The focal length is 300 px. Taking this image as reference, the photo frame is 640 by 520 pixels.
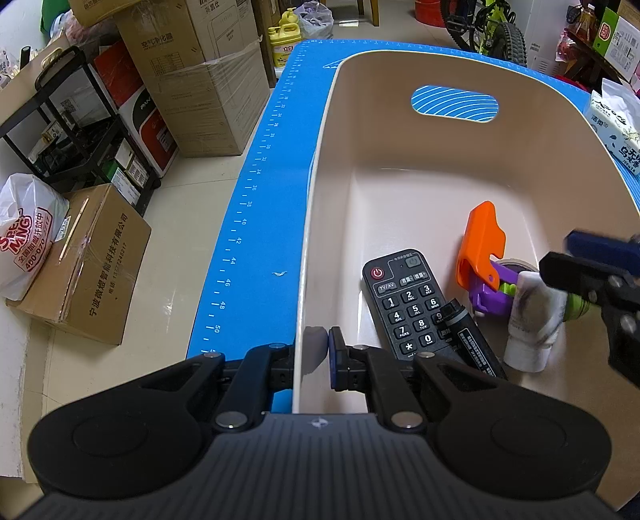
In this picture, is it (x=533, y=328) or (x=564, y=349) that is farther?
(x=564, y=349)

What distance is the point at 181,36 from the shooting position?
52.9 cm

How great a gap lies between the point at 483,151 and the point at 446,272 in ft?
0.42

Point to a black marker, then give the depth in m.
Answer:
(471, 340), 0.163 m

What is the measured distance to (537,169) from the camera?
0.21m

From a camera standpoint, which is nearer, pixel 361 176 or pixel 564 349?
pixel 564 349

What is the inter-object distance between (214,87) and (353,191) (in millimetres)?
694

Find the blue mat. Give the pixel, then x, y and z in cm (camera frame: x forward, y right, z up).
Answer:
(264, 224), at (25.4, -4.9, 3.2)

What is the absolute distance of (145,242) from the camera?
2.619 feet

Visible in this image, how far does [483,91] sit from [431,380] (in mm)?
233

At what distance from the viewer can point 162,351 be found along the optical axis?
2.142ft

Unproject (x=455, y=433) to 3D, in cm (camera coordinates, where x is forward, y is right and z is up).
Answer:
(5.1, 2.9, -3.7)

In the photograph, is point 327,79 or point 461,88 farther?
point 327,79

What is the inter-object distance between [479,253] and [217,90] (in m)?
0.81

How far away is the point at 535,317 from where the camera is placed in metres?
0.14

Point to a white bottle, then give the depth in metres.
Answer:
(531,320), 0.142 metres

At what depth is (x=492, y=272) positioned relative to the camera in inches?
6.83

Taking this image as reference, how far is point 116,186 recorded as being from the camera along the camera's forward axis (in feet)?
2.35

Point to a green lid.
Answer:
(577, 310)

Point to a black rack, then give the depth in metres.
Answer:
[80, 132], 0.600 metres

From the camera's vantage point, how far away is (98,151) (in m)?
0.61

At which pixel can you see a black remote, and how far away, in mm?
(403, 304), 193 mm

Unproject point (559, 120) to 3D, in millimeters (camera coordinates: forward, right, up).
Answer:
(167, 198, 117)
